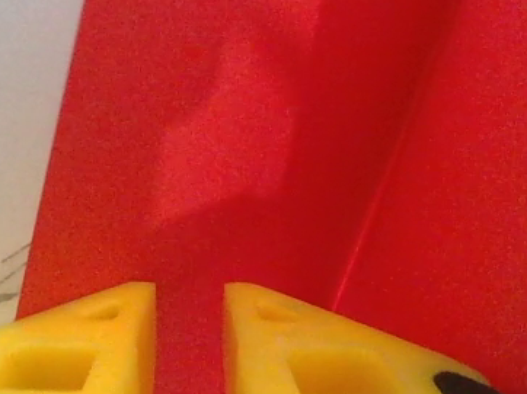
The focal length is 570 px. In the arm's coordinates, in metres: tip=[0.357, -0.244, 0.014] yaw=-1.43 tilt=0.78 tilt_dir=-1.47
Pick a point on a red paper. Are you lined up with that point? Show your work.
Red paper: pixel (272, 50)
Spot straight below the gripper: (188, 310)
Offset right in the picture: about 0.018 m
Offset up in the picture: about 0.041 m
Picture right, in the arm's axes = (cos(yaw), sin(yaw)) = (cos(-1.43), sin(-1.43)) = (0.140, -0.990)
Picture up, in the arm's axes = (-sin(yaw), cos(yaw)) = (0.990, 0.140)
Move = offset right * picture right + offset up * picture up = 0.018 * (0.140, -0.990) + 0.041 * (0.990, 0.140) = (0.043, -0.012) m
Goal = tip + move = (0.357, -0.244) + (0.043, -0.012) = (0.400, -0.256) m
Length of the move = sqrt(0.043^2 + (-0.012)^2) = 0.045 m
Lined up (within 0.02 m)? 0.045 >= 0.02, so no
